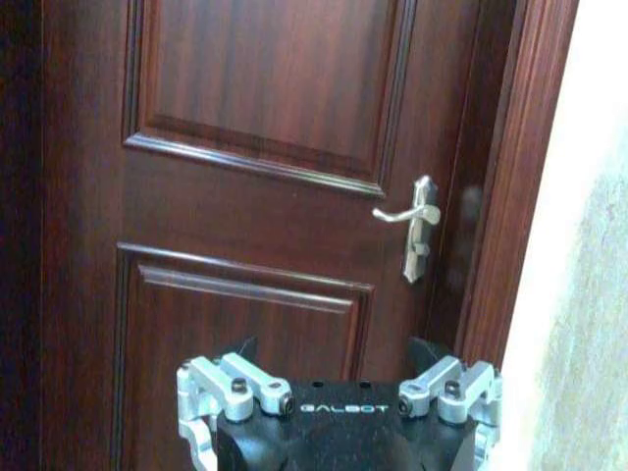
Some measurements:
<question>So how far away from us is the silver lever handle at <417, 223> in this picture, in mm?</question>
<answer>599 mm.</answer>
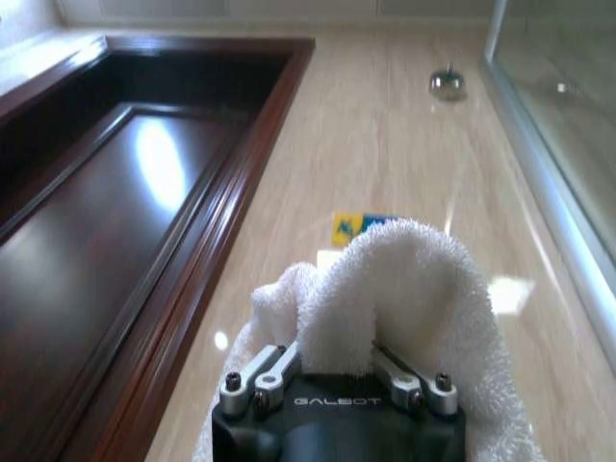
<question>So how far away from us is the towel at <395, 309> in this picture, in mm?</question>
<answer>158 mm.</answer>
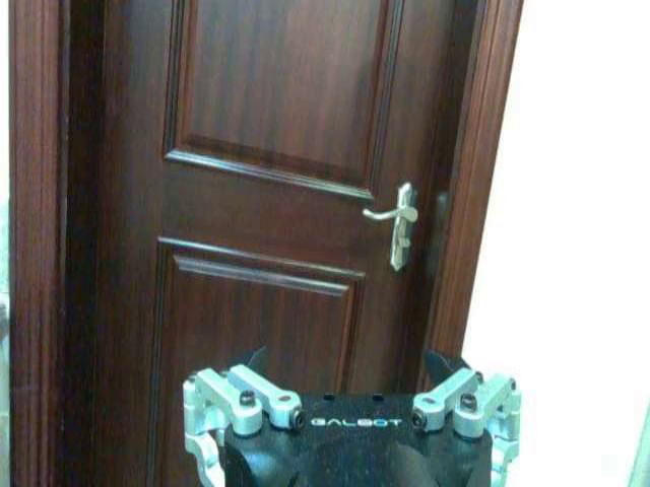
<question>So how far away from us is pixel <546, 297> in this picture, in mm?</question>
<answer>749 mm.</answer>
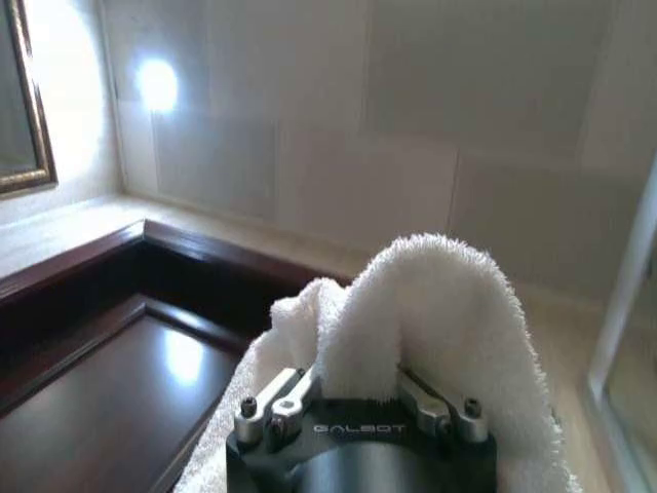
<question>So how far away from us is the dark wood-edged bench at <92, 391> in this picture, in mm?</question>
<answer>795 mm.</answer>
